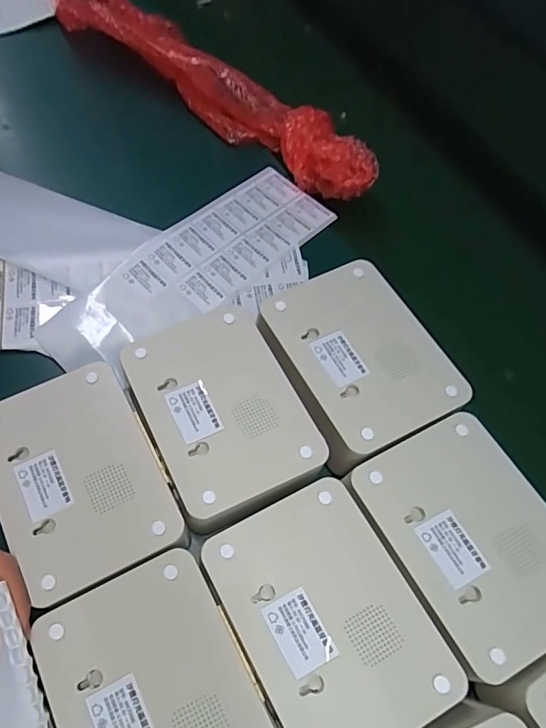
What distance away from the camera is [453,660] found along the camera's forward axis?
25.9 cm

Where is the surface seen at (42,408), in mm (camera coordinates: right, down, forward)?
(-158, 31, 296)

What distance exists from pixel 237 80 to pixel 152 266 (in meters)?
0.221

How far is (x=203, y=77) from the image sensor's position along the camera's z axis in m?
0.498

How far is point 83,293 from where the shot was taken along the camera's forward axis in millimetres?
397

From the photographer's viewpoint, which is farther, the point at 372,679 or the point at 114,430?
the point at 114,430

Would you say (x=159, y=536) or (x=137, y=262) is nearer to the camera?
(x=159, y=536)

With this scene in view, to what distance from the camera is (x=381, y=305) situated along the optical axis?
1.227 ft

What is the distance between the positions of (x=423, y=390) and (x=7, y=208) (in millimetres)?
401

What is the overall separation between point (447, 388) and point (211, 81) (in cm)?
38.9

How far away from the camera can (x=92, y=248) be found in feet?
1.387

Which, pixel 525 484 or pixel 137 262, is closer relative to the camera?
pixel 525 484

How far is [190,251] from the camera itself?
1.412 feet

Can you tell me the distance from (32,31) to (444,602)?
732 mm

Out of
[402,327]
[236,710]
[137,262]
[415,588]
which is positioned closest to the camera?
[236,710]

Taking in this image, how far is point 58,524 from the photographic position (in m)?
0.263

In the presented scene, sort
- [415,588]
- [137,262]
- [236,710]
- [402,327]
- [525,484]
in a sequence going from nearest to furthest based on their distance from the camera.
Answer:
[236,710]
[415,588]
[525,484]
[402,327]
[137,262]

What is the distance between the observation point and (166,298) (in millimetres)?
409

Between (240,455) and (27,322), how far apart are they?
0.745ft

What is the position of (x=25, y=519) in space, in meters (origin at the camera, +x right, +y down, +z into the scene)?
(-0.154, 0.096, 0.262)

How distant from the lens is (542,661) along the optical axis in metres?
0.266

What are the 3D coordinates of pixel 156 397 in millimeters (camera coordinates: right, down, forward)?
(-82, 24, 314)

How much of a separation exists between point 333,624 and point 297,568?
36 millimetres
